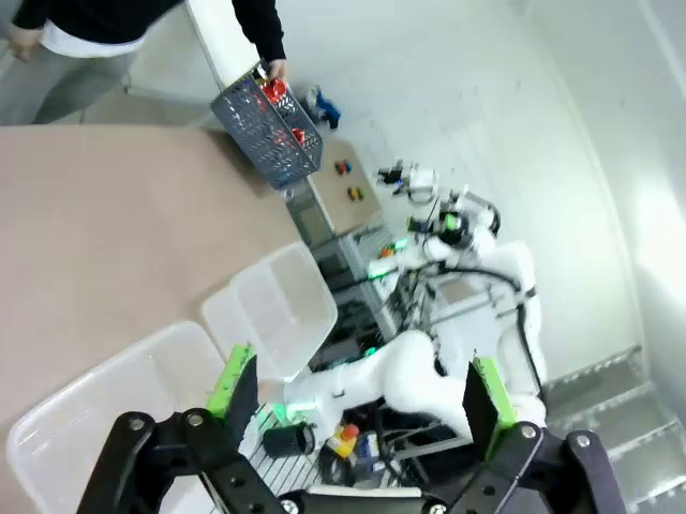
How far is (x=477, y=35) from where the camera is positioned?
2.787m

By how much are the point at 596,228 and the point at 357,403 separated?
293.9 centimetres

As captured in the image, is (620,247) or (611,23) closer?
(611,23)

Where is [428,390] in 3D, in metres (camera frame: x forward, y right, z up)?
(0.846, 0.195, -0.293)

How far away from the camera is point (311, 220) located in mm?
1716

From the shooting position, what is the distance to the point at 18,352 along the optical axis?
33.5 cm

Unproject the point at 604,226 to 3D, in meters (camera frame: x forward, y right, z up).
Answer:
(2.811, 2.242, 0.312)

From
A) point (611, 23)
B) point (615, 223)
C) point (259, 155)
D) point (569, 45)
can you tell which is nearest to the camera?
point (259, 155)

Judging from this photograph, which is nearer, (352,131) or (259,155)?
(259,155)

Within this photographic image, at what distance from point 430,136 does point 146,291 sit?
300.3 centimetres

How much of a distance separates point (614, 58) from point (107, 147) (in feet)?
9.040

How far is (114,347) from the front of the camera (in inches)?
18.56

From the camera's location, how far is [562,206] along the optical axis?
2.909m

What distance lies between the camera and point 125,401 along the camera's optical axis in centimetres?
45.2

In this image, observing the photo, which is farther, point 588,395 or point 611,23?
point 588,395

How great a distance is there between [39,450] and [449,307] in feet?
6.052

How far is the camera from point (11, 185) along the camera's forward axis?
38.5cm

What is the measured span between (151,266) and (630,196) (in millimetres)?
3128

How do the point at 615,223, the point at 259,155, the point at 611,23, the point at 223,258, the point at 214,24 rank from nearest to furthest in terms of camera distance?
1. the point at 223,258
2. the point at 259,155
3. the point at 214,24
4. the point at 611,23
5. the point at 615,223

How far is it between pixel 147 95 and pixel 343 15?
1.751 metres

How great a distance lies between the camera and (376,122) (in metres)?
3.260

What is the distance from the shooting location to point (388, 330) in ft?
6.581

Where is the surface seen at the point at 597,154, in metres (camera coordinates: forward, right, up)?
(2.679, 2.128, 0.904)
